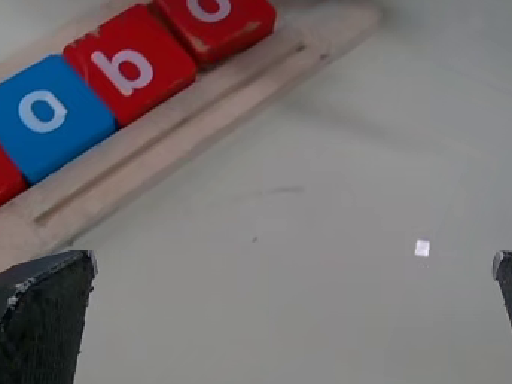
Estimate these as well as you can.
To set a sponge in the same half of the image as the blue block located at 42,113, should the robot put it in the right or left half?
left
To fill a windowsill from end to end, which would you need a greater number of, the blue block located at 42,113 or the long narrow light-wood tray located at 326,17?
the blue block
